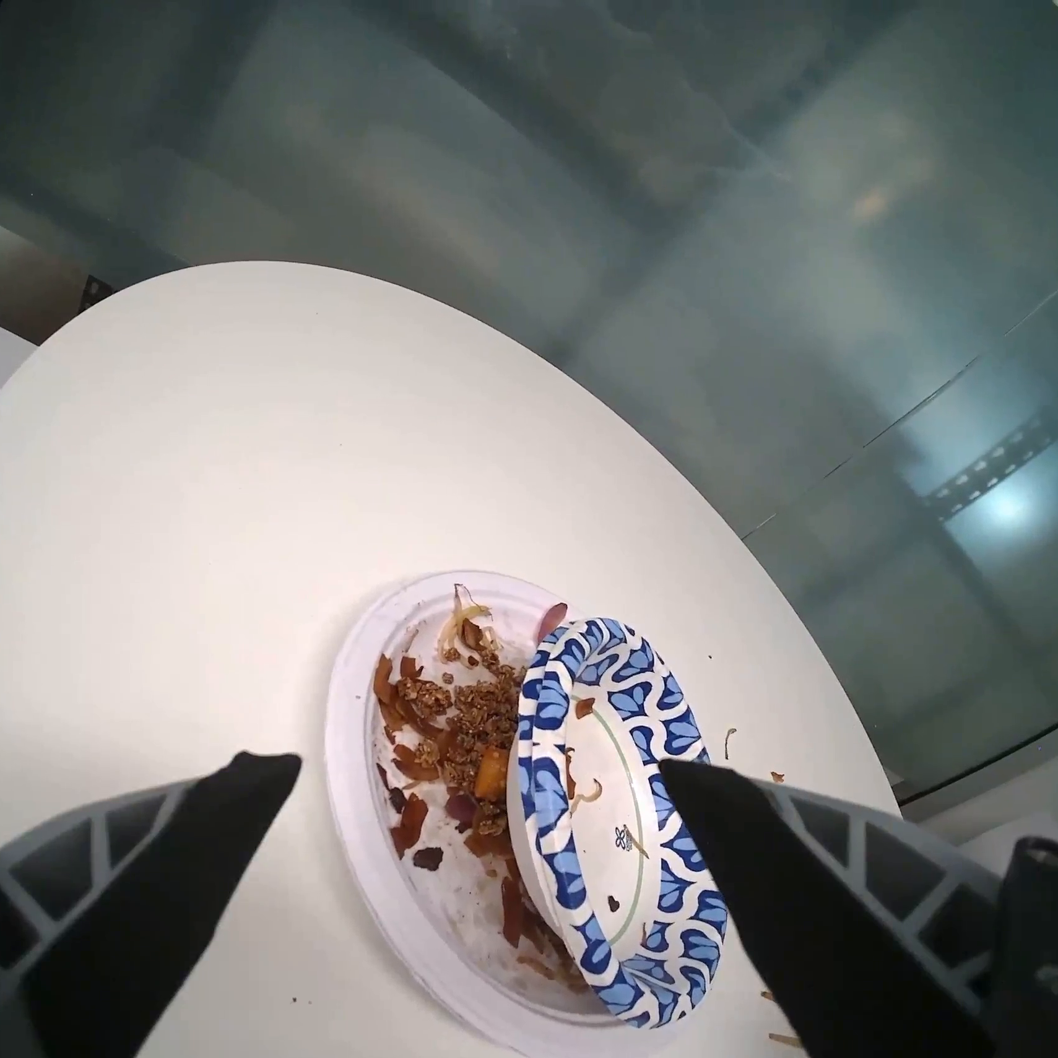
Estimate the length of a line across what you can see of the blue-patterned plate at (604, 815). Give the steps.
Physical size ≈ 16.4 cm
Edge pixels: (588, 619), (635, 1026)
Apparent size = √((635 - 588)² + (1026 - 619)²) = 410 px
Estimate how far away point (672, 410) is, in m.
0.921
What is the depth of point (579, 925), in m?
0.199
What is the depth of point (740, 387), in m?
0.877
